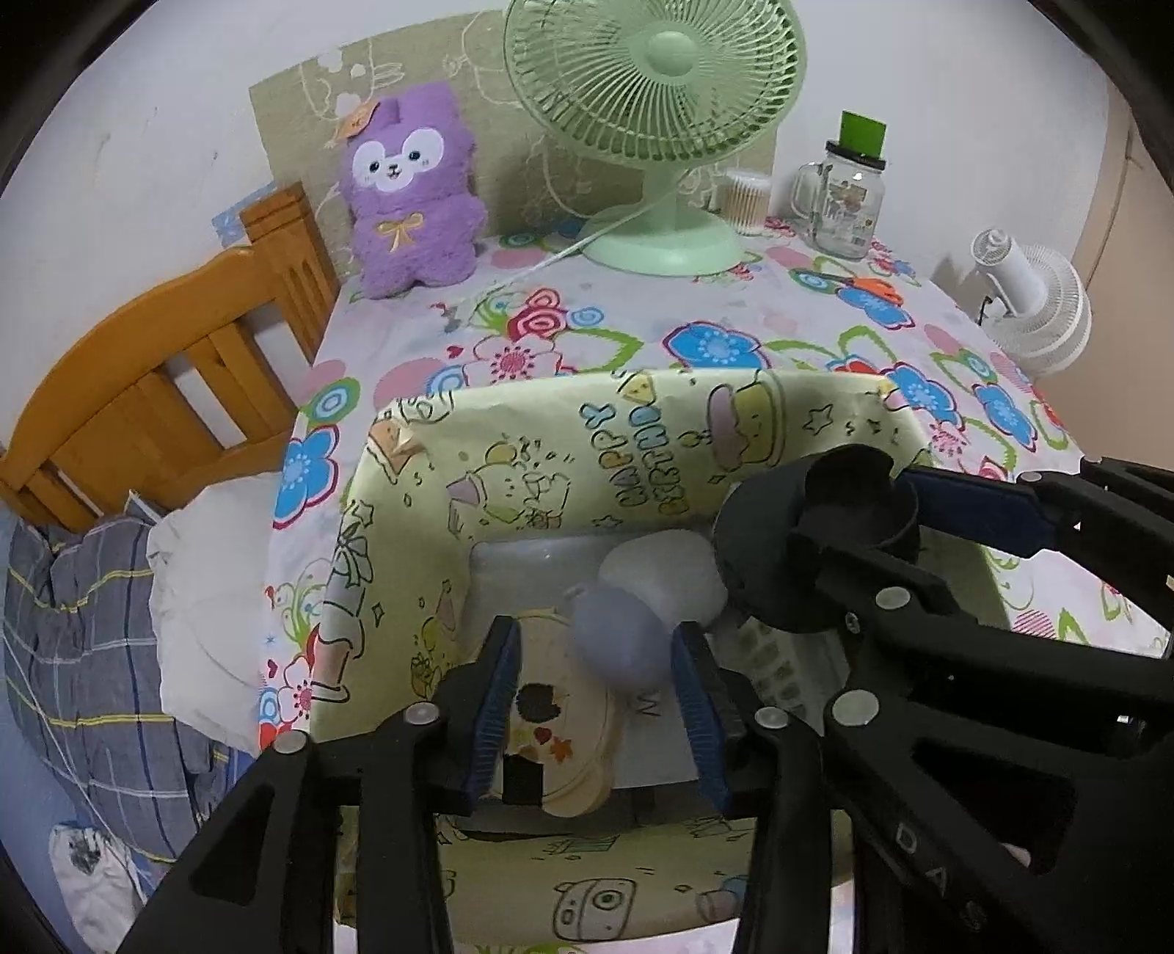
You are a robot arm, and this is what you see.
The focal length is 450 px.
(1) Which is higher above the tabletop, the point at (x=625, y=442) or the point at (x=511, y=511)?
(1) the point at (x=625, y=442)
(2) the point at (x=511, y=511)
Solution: 1
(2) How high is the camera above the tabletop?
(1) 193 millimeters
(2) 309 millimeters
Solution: 1
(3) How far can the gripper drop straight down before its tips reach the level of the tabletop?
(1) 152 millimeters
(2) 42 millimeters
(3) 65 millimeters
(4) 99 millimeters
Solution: 3
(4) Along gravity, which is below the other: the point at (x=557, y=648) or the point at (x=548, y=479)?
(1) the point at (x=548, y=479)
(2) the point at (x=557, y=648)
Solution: 2
